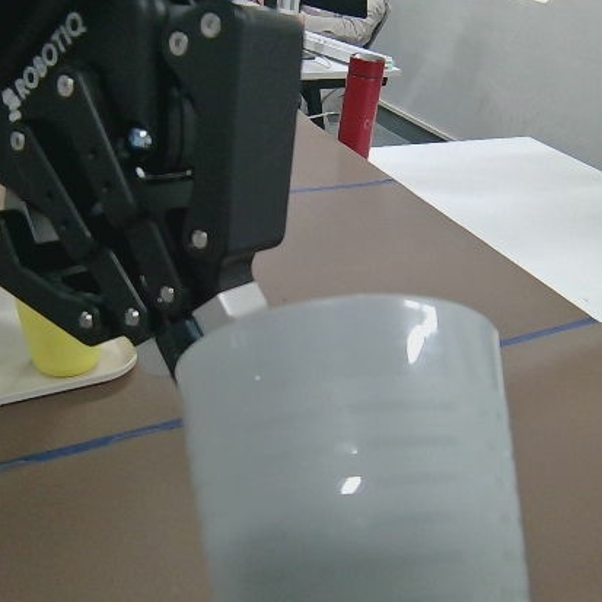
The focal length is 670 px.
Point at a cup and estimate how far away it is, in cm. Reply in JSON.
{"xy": [362, 500], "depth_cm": 13.4}
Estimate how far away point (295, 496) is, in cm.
13.7
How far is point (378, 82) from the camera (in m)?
1.203
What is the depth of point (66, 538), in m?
0.444
